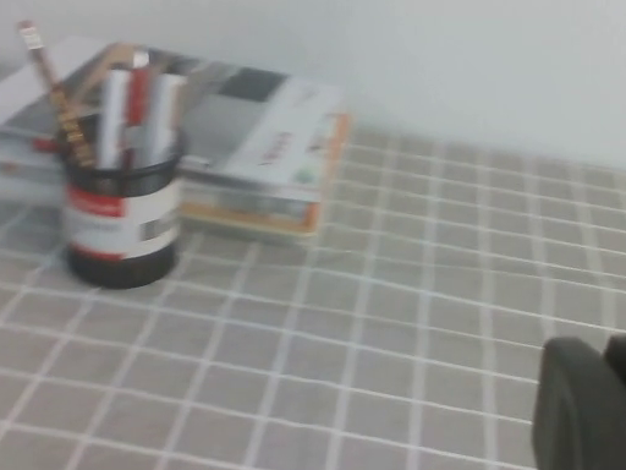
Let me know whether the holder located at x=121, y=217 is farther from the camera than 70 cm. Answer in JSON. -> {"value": false}
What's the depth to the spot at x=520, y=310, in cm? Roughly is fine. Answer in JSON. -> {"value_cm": 57}
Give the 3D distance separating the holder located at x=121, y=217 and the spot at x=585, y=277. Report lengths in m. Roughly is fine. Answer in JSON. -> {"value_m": 0.37}
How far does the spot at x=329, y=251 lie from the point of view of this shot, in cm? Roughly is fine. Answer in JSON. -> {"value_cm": 61}
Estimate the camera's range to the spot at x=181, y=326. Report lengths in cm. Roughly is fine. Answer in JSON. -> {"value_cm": 52}
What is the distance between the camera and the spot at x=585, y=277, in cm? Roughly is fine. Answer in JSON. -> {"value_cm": 61}
